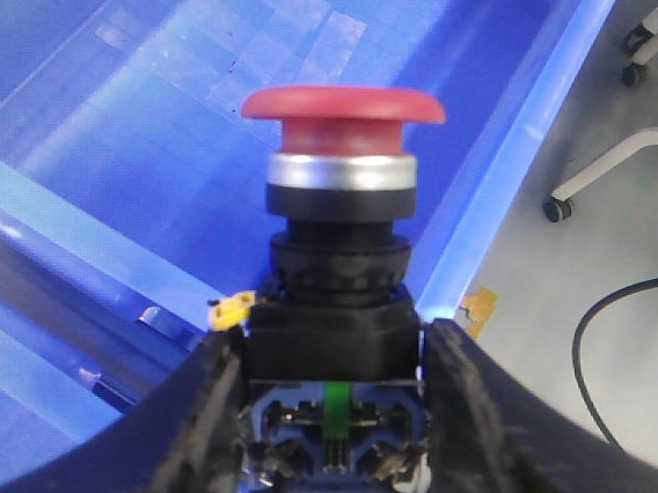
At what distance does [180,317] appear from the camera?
20.3 centimetres

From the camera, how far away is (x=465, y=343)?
10.5cm

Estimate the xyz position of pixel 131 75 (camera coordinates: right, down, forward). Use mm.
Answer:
(-144, -125, 415)

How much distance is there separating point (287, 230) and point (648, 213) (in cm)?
138.7

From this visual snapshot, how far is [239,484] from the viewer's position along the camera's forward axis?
11.2 centimetres

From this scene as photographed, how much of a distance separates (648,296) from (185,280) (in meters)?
1.253

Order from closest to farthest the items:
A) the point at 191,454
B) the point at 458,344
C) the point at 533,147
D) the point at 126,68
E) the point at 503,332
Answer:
the point at 191,454, the point at 458,344, the point at 533,147, the point at 126,68, the point at 503,332

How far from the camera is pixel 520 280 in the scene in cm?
122.2

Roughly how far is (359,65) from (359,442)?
0.383 metres

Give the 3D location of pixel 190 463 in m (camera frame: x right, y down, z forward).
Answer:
(-0.019, 0.029, 0.078)

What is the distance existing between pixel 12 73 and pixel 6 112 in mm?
27

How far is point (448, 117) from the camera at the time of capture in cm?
44.2

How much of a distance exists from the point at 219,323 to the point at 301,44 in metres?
0.380

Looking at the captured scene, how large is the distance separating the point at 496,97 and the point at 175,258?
0.278 metres

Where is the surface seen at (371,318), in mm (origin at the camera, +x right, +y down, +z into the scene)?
(8, 13, 106)

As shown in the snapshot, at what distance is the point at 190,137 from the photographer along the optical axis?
406mm

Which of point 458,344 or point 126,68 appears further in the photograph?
point 126,68

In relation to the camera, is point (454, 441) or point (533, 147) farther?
point (533, 147)

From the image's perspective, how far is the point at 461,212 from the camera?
24.4 centimetres

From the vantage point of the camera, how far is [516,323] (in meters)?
1.188

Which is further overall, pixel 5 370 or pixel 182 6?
pixel 182 6

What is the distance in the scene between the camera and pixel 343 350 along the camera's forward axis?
0.106m

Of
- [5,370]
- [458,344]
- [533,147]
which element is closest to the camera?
[458,344]
